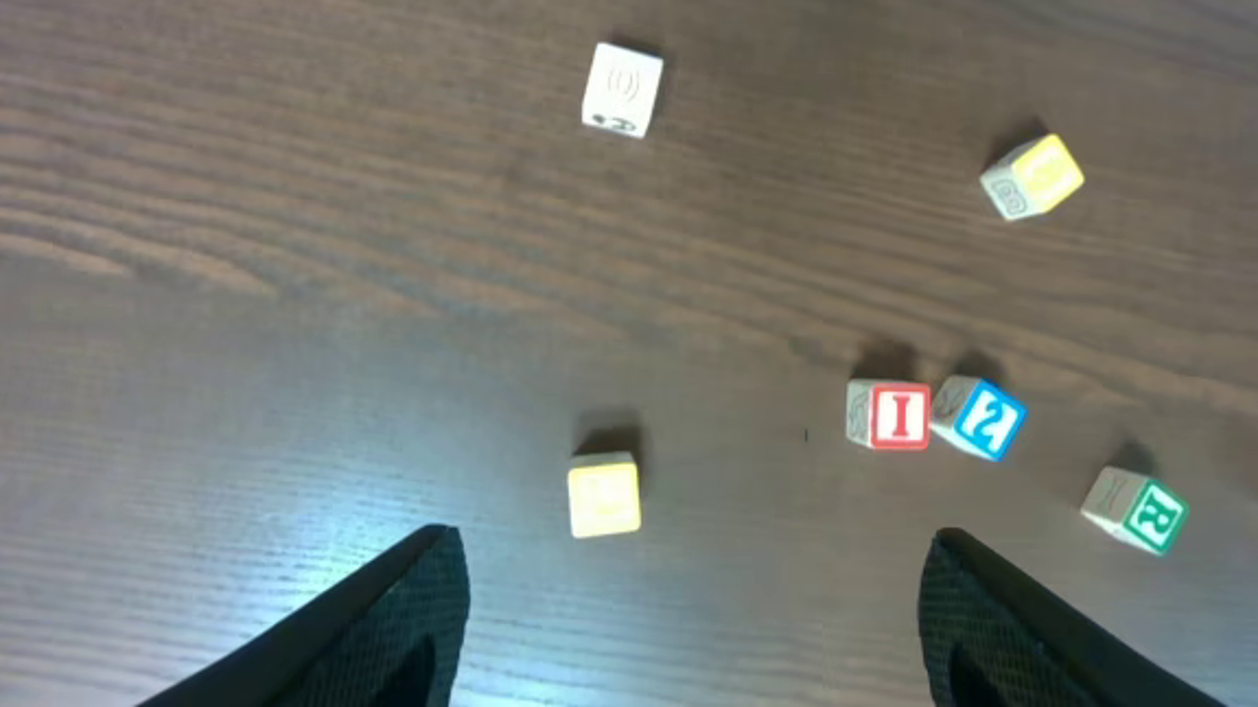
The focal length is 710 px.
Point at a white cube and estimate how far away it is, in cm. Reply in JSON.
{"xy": [620, 88], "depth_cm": 31.7}
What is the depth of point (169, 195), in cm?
31.4
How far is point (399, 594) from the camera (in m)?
0.08
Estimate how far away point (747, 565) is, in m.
0.35
